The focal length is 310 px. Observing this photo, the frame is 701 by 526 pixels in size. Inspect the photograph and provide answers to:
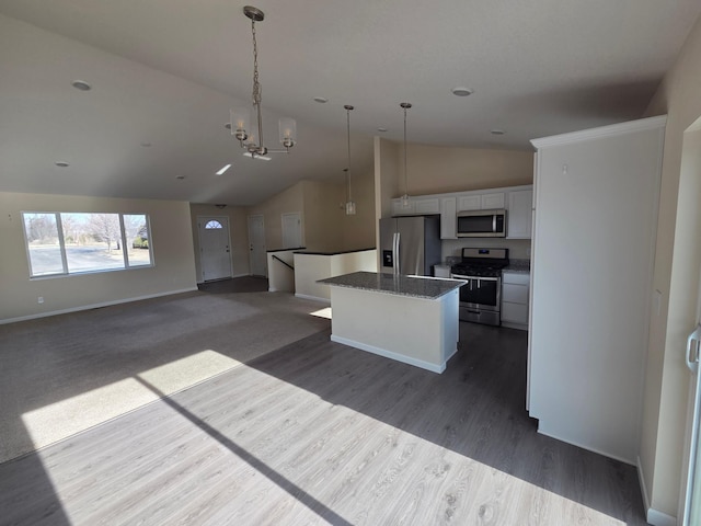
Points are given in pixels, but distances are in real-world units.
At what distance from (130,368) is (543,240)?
4.40 m

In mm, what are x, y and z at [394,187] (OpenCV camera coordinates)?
(871, -1474, 6102)

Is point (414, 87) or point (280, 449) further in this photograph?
point (414, 87)

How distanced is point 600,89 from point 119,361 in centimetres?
548

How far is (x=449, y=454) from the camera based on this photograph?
7.04ft

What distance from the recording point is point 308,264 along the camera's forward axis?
6.96 m

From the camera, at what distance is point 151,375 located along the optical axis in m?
3.44

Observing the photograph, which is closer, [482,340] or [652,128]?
[652,128]

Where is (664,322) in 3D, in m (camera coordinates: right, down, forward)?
(1.60, 0.30, 1.58)

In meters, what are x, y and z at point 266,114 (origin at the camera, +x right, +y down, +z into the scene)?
(-1.35, -2.39, 5.00)

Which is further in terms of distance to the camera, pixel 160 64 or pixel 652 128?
pixel 160 64

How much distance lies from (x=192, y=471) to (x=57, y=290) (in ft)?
20.9

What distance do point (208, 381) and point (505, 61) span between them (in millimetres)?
3773

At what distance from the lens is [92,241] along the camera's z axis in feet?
21.9

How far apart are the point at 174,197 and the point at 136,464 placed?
271 inches

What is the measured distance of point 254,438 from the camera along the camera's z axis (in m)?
2.35

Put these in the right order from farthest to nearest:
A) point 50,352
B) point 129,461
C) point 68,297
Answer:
point 68,297 → point 50,352 → point 129,461

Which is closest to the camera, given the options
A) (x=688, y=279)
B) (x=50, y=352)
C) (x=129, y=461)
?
(x=688, y=279)

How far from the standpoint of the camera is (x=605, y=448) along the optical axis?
2105 mm

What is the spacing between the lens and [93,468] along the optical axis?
2111 millimetres

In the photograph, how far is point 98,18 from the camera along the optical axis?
2.40 metres

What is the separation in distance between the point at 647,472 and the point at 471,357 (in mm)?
1953

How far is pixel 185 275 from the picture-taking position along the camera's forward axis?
818 centimetres
